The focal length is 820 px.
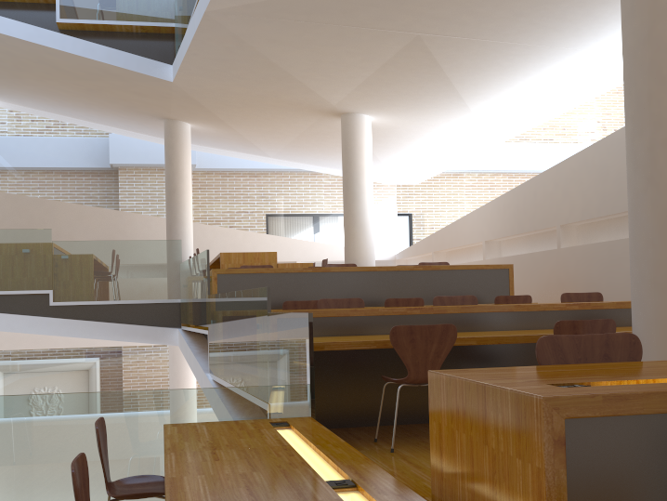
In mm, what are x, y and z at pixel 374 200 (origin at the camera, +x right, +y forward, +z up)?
(801, 16076, 971)

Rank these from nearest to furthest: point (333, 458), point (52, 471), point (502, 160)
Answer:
point (333, 458) → point (52, 471) → point (502, 160)

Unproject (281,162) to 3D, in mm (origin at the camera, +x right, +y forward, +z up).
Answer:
(-984, 15756, 1677)

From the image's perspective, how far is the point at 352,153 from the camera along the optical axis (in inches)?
450

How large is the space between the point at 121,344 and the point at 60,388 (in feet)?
4.43

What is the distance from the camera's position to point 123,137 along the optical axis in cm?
1517

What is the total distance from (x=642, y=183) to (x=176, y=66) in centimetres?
701

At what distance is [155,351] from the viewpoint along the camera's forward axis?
1502 cm

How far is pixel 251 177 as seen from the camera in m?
15.6

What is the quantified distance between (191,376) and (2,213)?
4.63m

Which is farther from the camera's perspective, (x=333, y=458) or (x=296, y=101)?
(x=296, y=101)

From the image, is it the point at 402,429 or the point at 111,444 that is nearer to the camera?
the point at 111,444

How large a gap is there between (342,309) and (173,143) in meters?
8.48

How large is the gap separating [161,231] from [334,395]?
10.1 m

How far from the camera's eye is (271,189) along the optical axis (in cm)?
1568

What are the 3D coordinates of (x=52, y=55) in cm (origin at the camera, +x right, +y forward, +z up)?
(-367, 1080, 254)

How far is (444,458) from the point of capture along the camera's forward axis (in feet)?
7.62

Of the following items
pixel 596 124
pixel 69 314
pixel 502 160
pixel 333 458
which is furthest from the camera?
pixel 502 160

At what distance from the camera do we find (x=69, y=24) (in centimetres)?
1060

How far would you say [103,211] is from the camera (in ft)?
48.5

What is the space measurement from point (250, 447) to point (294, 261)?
39.8ft

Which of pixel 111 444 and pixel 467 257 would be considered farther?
pixel 467 257

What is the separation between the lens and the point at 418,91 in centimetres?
1006
